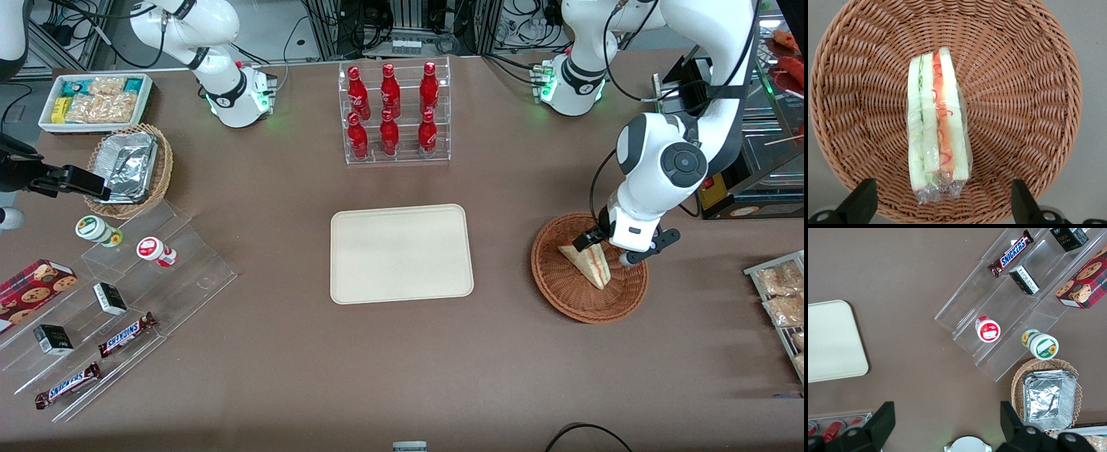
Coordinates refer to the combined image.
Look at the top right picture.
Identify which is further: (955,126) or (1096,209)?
(1096,209)

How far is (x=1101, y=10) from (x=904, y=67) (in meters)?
0.251

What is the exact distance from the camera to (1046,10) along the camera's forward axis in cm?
22.2

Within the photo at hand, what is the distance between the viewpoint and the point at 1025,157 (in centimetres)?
28.1

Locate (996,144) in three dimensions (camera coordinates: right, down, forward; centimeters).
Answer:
(4.9, 4.1, 29.2)

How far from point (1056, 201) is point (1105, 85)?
0.170m

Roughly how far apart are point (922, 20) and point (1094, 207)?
1.125 ft

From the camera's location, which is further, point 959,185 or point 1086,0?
point 1086,0

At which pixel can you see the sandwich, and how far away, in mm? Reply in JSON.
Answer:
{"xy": [936, 124], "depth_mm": 201}

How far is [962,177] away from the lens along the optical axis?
18.4 centimetres

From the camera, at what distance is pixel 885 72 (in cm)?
28.0

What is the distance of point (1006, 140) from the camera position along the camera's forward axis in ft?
0.952

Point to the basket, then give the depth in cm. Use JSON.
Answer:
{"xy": [1056, 83], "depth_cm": 24.8}

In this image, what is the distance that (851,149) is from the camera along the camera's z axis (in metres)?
0.278

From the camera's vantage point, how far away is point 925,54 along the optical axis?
0.892ft

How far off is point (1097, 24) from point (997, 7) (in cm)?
13.6

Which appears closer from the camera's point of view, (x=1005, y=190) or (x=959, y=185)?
(x=959, y=185)

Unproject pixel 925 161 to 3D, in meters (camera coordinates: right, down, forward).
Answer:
(-0.026, 0.039, 0.186)

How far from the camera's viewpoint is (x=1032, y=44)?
25.2 cm
